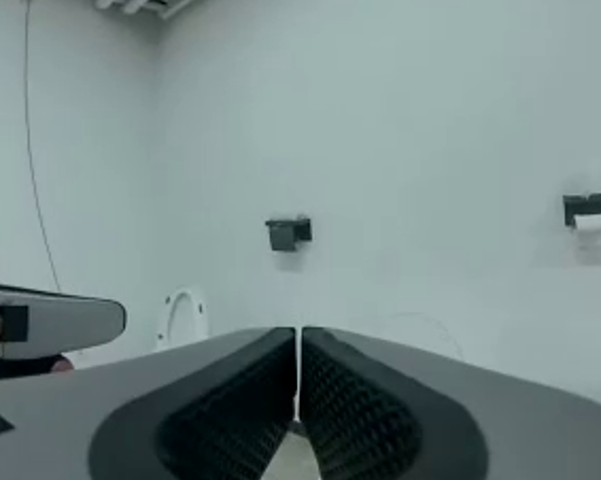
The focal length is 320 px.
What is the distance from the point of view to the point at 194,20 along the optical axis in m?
1.674

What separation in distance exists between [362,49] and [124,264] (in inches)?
70.31

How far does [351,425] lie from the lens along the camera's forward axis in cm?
8.8

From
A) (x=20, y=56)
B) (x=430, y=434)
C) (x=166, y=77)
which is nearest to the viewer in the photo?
(x=430, y=434)

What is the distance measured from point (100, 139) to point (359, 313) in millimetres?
1736

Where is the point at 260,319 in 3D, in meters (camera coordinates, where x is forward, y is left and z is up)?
(1.629, 0.201, -0.404)

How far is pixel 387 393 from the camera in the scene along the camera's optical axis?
7.6 cm

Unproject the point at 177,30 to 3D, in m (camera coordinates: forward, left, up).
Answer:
(1.778, 0.848, 1.379)

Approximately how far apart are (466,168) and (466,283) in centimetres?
40.2

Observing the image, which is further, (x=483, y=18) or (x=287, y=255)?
(x=287, y=255)

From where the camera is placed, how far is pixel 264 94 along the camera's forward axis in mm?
1440

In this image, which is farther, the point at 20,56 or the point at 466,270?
the point at 20,56

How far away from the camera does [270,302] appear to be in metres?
1.579

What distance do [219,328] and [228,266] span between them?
375 millimetres

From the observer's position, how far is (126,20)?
1.699 metres

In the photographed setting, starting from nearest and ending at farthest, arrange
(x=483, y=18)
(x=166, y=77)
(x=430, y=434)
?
(x=430, y=434) → (x=483, y=18) → (x=166, y=77)

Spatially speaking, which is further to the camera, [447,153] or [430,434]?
[447,153]

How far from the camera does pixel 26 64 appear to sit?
4.140 ft

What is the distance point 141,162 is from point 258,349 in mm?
2148

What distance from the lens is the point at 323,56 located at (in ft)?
4.062

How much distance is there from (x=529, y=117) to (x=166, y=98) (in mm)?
2010

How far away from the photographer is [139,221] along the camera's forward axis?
1932 mm

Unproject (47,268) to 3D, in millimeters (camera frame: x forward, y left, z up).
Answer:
(1489, 1346, -209)
